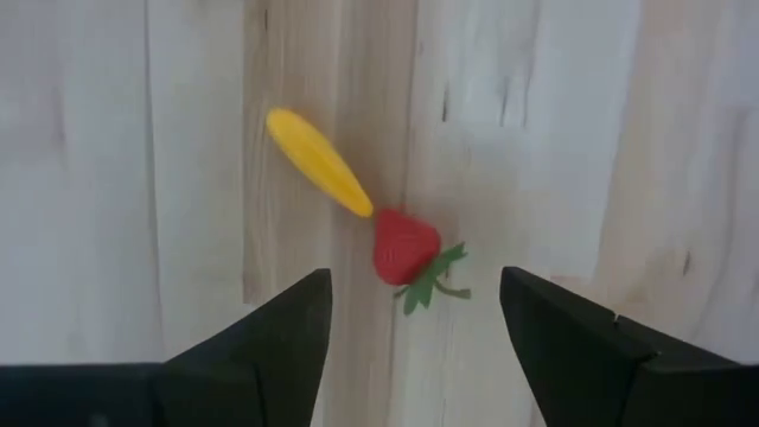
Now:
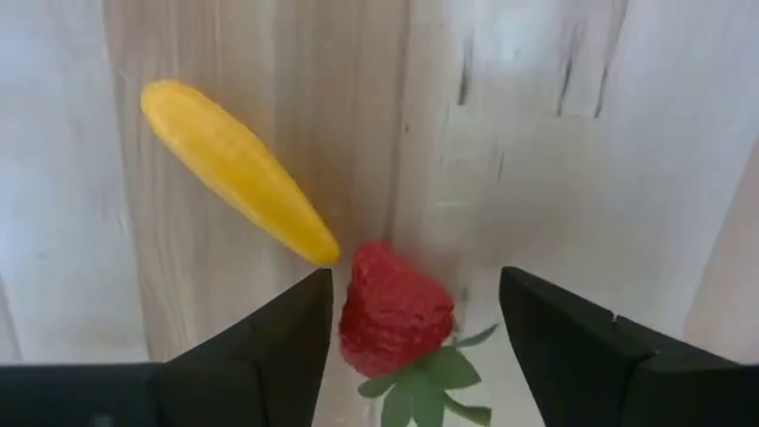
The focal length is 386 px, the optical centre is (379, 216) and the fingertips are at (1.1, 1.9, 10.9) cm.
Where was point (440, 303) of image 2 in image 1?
[434, 239]
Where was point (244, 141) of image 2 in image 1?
[323, 142]
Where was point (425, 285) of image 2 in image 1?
[424, 229]
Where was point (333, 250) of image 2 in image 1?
[370, 209]
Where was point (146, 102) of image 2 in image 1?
[270, 120]
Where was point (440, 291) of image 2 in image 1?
[434, 232]
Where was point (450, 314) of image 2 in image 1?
[439, 245]
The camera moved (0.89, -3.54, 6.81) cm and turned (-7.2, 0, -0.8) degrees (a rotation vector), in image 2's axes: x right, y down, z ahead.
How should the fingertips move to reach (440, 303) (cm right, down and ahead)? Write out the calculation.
Match in image 1: (434, 239)
Lens distortion: small
Without the rotation = (434, 239) rotated by (7.2, 0, 0.8) degrees = (434, 191)
Shift in y = 191 - 303 = -112 px
Pixels from centre = 191 - 216 = -25 px
Depth = (focal length * move down - pixels from centre * move ahead) / shift = (386 * (-3.54) - (-25) * 6.81) / (-112) = (-1366.44 - (-170.25)) / (-112) = -1196.19 / (-112) = 10.7 cm
Right of the camera = (x - centre x) * depth / focal length = (440 - 379) * 10.7 / 386 = 1.7 cm
Down from the camera = (y - centre y) * depth / focal length = (303 - 216) * 10.7 / 386 = 2.4 cm
From the fingertips = (right, down, depth) - fingertips = (1.7, 2.4, 10.7) - (1.1, 1.9, 10.9) = (0.6, 0.5, -0.2) cm
Between the fingers? yes
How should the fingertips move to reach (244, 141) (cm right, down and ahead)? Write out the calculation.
Match in image 1: (323, 142)
Lens distortion: small
Without the rotation = (323, 142) rotated by (7.2, 0, 0.8) degrees = (323, 89)
Shift in x = 323 - 244 = 79 px
Pixels from centre = 323 - 379 = -56 px
Depth = (focal length * move right - pixels from centre * move ahead) / shift = (386 * 0.89 - (-56) * 6.81) / 79 = (343.54 - (-381.36)) / 79 = 724.9 / 79 = 9.2 cm
Right of the camera = (x - centre x) * depth / focal length = (244 - 379) * 9.2 / 386 = -3.2 cm
Down from the camera = (y - centre y) * depth / focal length = (141 - 216) * 9.2 / 386 = -1.8 cm
From the fingertips = (right, down, depth) - fingertips = (-3.2, -1.8, 9.2) - (1.1, 1.9, 10.9) = (-4.3, -3.7, -1.7) cm
Between the fingers? no
